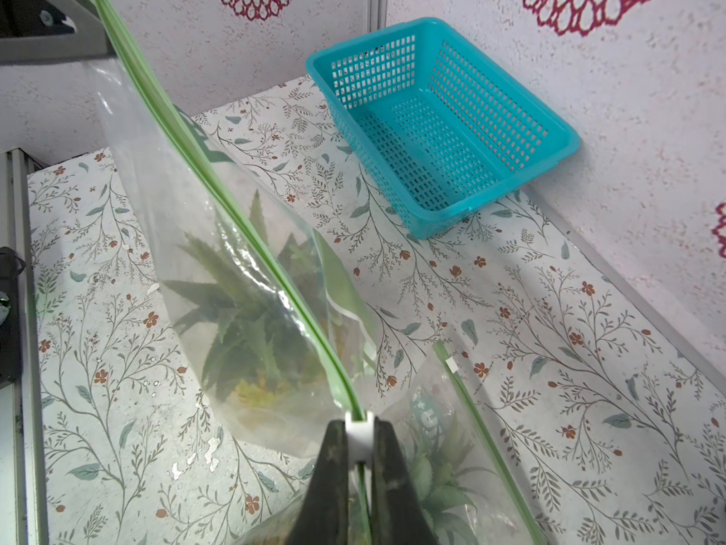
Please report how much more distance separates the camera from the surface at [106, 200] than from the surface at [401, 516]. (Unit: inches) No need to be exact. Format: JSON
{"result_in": 17}
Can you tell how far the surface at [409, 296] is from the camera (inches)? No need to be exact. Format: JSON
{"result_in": 17}
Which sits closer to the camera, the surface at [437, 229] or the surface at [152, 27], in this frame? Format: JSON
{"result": "surface at [437, 229]"}
